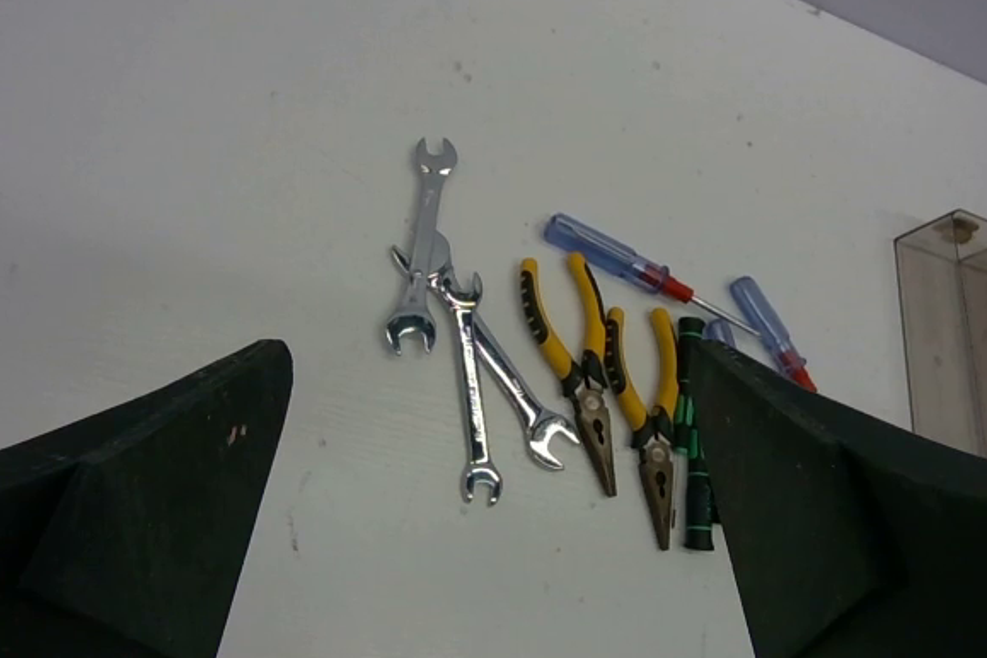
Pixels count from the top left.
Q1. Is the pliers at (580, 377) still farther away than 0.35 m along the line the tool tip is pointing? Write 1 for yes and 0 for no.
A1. 0

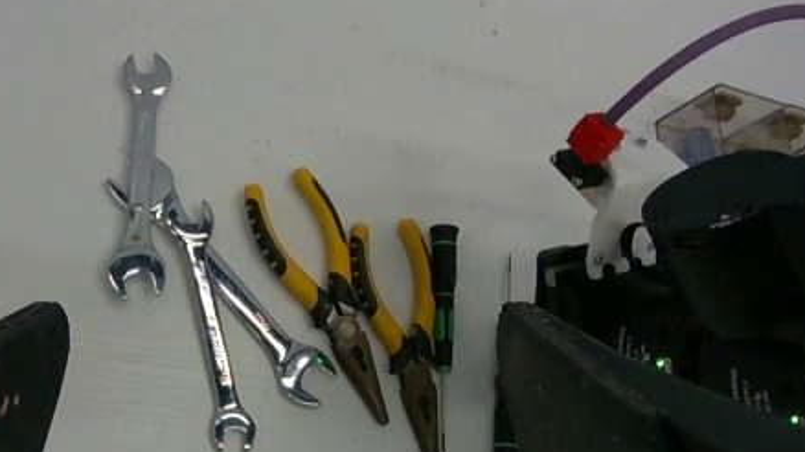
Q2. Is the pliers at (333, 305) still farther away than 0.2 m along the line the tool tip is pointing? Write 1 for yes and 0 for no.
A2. 0

